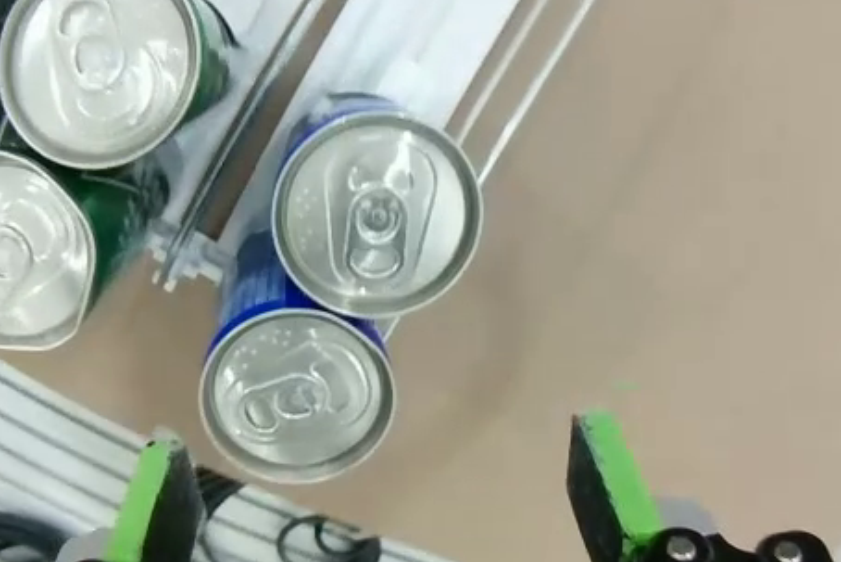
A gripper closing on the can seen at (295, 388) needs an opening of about 5 cm.
